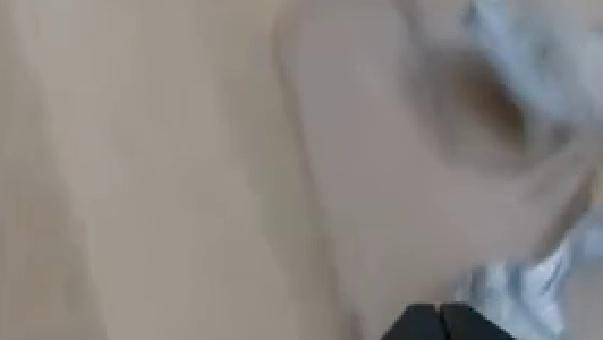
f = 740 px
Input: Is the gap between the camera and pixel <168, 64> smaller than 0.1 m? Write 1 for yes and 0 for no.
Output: 0
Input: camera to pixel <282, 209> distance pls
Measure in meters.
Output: 0.197 m
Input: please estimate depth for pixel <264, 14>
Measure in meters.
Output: 0.228 m
